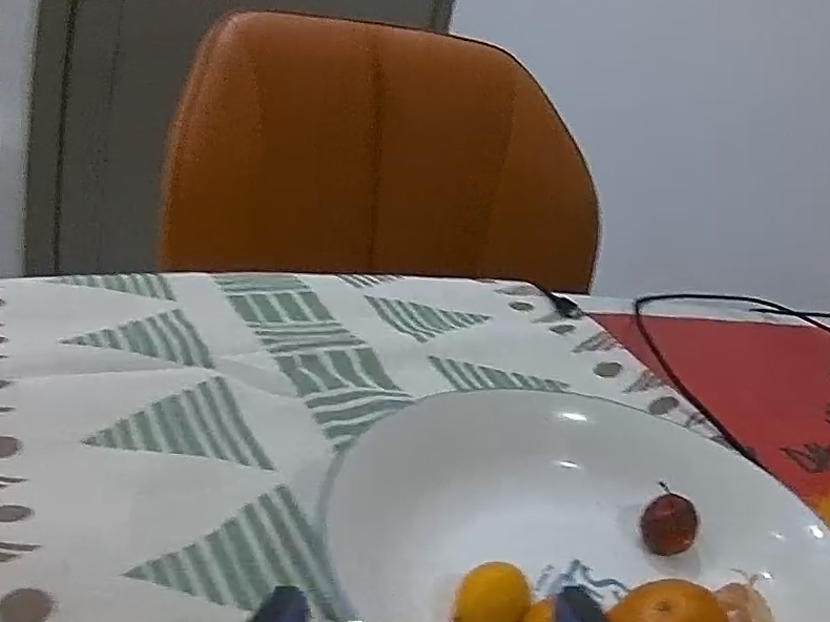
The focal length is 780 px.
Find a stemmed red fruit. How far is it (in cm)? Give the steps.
Location: (669, 521)
Edges: (639, 540), (697, 511)
Span in the image = √((697 - 639)² + (540 - 511)²) = 65 px
Physical span ≈ 2.7 cm
Depth = focal length · physical span / span in the image = 780 · 2.7 / 65 = 32.4 cm
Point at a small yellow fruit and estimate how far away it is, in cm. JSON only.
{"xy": [491, 595], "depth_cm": 24.6}
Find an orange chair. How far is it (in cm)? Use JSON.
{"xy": [380, 148], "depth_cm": 75.6}
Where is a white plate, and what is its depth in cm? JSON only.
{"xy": [548, 453], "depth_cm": 32.9}
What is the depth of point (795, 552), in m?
0.29
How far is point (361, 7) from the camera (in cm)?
150.5
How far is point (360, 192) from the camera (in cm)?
75.4
